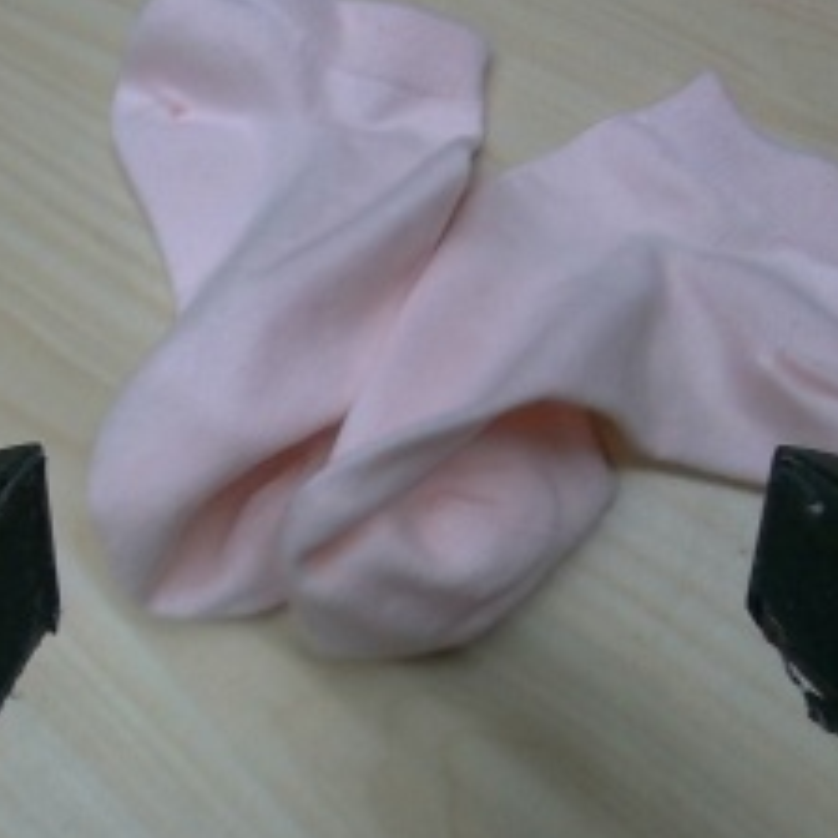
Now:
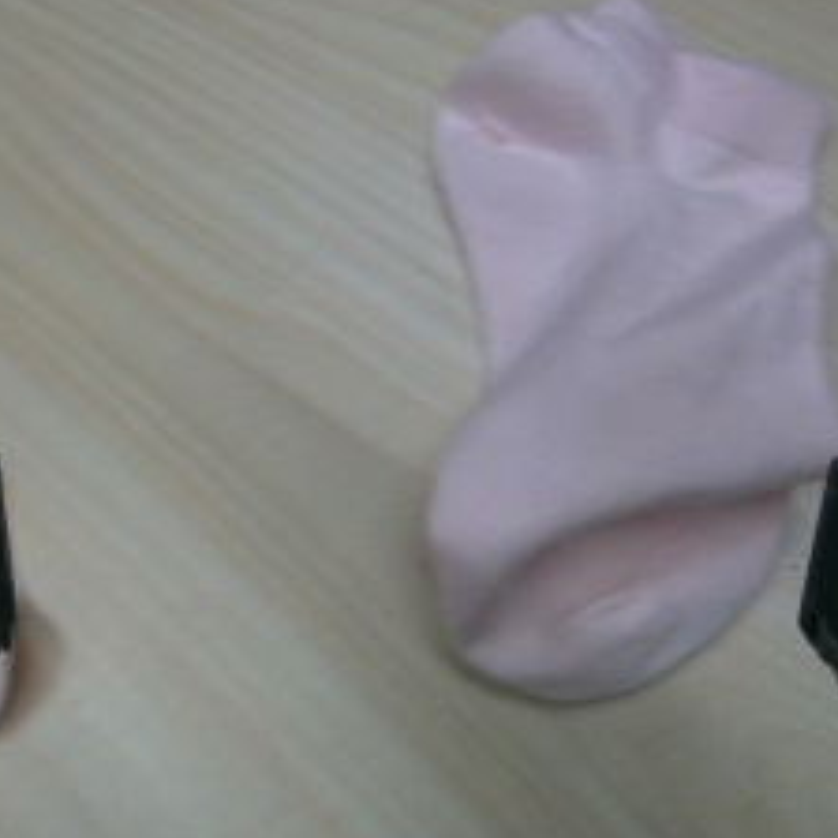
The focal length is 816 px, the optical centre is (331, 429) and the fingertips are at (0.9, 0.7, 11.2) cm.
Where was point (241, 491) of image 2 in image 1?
out of view
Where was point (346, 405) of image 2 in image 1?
[13, 376]
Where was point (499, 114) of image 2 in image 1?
[173, 83]
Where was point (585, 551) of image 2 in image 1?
[256, 499]
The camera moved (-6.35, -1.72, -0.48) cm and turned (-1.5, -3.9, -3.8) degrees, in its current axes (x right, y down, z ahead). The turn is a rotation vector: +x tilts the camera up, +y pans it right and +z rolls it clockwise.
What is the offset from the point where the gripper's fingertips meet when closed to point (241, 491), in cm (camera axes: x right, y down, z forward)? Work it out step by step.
Same point in image 1: out of view, so can't triangulate
Estimated depth ≈ 19.8 cm
Right of the camera = (x - centre x) * depth / focal length = (241 - 331) * 19.8 / 816 = -2.2 cm
Down from the camera = (y - centre y) * depth / focal length = (491 - 429) * 19.8 / 816 = 1.5 cm
From the fingertips = (right, down, depth) - fingertips = (-2.2, 1.5, 19.8) - (0.9, 0.7, 11.2) = (-3.1, 0.8, 8.6) cm
Between the fingers? no
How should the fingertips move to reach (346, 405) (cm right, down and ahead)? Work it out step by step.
Same point in image 1: (13, 376)
Lens distortion: small
Corrected for the turn = (13, 376) rotated by (1.5, 3.9, 3.8) degrees = (80, 337)
Disparity in x = 80 - 346 = -266 px
Pixels from centre = 80 - 331 = -251 px
Depth = (focal length * move right - pixels from centre * move ahead) / disparity = (816 * (-6.35) - (-251) * (-0.48)) / (-266) = (-5181.6 - 120.48) / (-266) = -5302.08 / (-266) = 19.9 cm
Right of the camera = (x - centre x) * depth / focal length = (346 - 331) * 19.9 / 816 = 0.4 cm
Down from the camera = (y - centre y) * depth / focal length = (405 - 429) * 19.9 / 816 = -0.6 cm
From the fingertips = (right, down, depth) - fingertips = (0.4, -0.6, 19.9) - (0.9, 0.7, 11.2) = (-0.5, -1.3, 8.7) cm
Between the fingers? no
